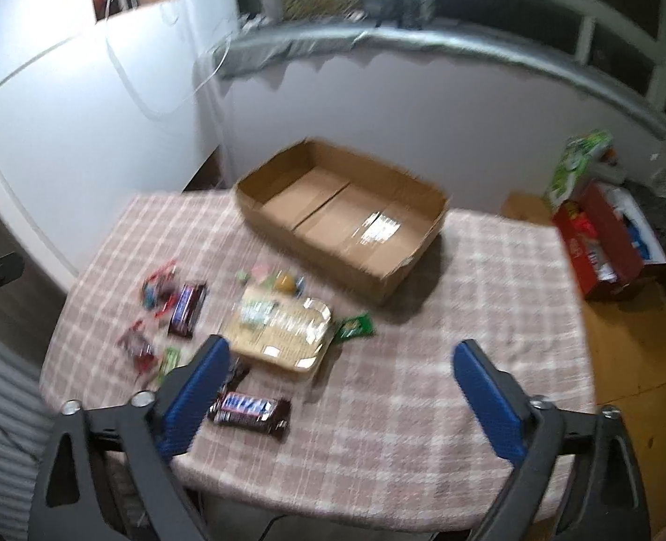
- Please report the distance between the lens and pixel (547,102). Use mm. Number only.
= 521
- Please report the distance between the lens and pixel (509,403). Use mm. Number only.
= 66
- Please report the distance between the lens and pixel (280,346). Use mm. Number only.
= 273
- Please report the distance between the lens and pixel (101,269). Use mm. Number only.
= 390
- Please report the distance between the lens and pixel (439,313). Use mm. Number only.
= 316
- Please report the distance between the lens and pixel (218,333). Use mm. Number only.
= 319
